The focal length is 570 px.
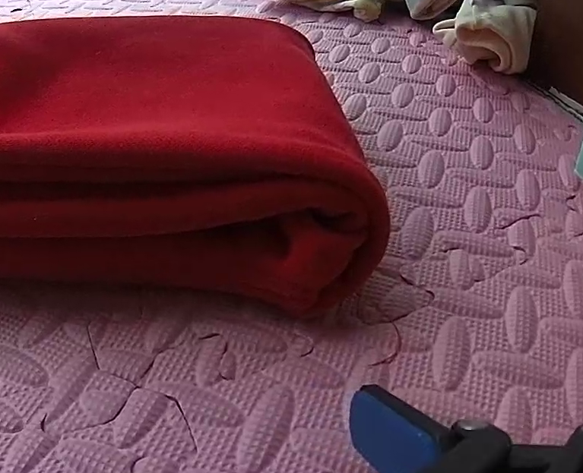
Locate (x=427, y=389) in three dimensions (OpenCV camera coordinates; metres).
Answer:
(0.049, 0.052, 0.190)

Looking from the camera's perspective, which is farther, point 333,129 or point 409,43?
point 409,43

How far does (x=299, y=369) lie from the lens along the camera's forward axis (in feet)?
0.64

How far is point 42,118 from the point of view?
21.9cm

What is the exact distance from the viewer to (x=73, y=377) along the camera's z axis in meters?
0.19

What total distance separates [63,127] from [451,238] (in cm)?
17.5

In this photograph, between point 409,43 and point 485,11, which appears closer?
point 485,11

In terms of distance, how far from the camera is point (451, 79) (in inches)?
14.80

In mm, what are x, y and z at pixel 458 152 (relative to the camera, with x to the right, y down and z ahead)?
(95, -46, 304)

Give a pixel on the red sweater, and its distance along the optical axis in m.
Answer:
(107,137), 0.187 m

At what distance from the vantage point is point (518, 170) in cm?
29.3

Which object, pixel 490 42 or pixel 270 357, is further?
pixel 490 42

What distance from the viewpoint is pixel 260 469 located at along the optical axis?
0.544 feet

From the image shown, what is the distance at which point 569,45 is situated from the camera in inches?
13.79

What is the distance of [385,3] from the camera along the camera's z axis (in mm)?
467

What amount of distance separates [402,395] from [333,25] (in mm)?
345

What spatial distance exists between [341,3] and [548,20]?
178 mm

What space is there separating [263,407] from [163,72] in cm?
15.7
